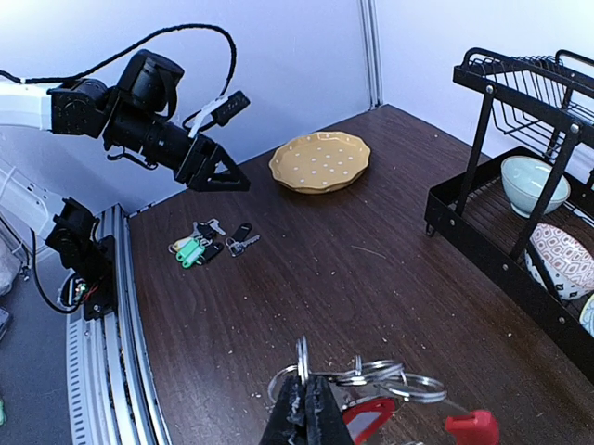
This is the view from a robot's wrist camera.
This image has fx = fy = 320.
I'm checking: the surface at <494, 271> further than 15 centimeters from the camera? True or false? true
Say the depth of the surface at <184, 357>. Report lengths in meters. 0.369
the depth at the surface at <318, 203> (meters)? 0.539
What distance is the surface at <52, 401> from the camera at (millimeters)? 319
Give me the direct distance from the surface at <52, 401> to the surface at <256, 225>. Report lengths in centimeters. 45.6
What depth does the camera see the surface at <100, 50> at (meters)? 0.464
